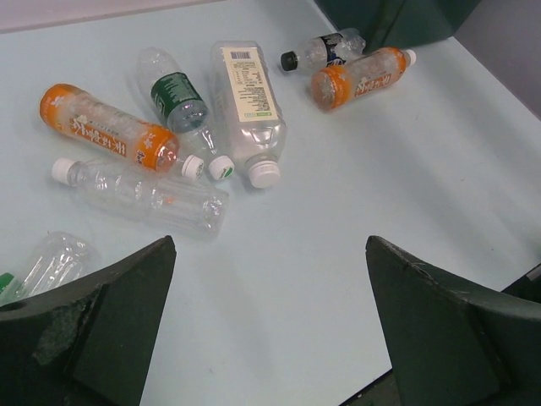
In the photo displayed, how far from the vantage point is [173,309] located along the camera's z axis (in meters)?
0.374

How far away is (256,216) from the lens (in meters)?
0.445

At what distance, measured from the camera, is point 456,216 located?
50.0 centimetres

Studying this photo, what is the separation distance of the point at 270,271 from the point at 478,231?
327 mm

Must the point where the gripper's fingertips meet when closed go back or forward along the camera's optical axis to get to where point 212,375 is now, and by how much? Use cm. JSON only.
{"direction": "forward", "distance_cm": 20.1}

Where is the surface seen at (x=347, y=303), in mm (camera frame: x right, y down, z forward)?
(92, 121, 411)

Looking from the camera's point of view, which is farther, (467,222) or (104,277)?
(467,222)

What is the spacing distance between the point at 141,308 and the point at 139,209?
1.036 feet

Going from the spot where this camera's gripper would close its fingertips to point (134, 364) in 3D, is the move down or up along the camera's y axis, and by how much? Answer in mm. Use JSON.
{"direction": "down", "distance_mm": 36}

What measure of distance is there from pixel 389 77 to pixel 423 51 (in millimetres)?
196

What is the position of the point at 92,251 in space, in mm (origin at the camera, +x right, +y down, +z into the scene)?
(-214, 54, 388)

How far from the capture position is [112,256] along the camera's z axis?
1.277ft

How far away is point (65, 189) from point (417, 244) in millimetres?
478

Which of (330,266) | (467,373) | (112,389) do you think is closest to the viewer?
(467,373)

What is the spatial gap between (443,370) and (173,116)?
16.92 inches

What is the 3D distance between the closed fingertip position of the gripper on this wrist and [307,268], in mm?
285

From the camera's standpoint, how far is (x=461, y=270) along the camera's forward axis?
0.459 m

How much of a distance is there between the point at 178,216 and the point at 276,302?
0.531ft

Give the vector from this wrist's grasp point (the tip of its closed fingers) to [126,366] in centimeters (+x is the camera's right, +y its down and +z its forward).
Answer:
(-4.5, 3.4, -4.5)

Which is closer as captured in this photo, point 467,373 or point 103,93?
point 467,373

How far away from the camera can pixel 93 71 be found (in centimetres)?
51.7

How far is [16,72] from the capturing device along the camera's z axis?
49.3 cm

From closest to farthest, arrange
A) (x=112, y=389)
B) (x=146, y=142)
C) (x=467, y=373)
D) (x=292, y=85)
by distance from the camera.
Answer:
(x=467, y=373) < (x=112, y=389) < (x=146, y=142) < (x=292, y=85)

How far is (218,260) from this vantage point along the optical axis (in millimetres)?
410

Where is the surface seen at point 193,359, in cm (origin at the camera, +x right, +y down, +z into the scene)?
(-8.7, 16.6, 35.4)

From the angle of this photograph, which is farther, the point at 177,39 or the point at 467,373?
the point at 177,39

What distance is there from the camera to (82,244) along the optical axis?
371mm
